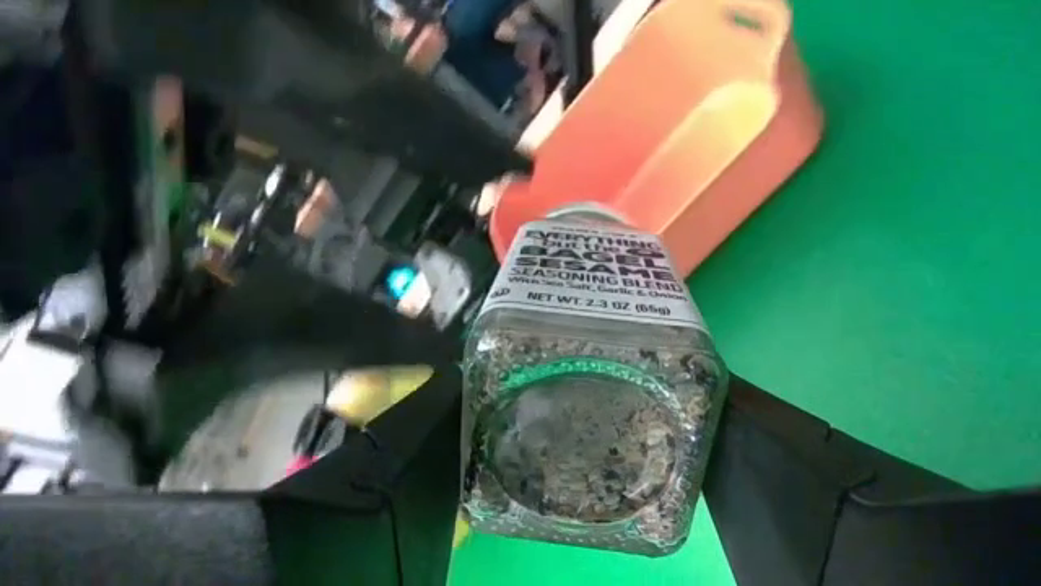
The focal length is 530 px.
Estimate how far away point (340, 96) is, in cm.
9.9
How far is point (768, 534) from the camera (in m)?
0.072
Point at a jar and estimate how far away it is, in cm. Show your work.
Location: (594, 389)
Opposite edges: (463, 362), (723, 398)
Size in the image = √((723 − 463)² + (398 − 362)²) = 262 px
Actual size ≈ 4.0 cm
Depth = focal length × actual size ÷ size in the image = 530 × 4.0 ÷ 262 = 8.1 cm
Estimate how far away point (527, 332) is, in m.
0.080
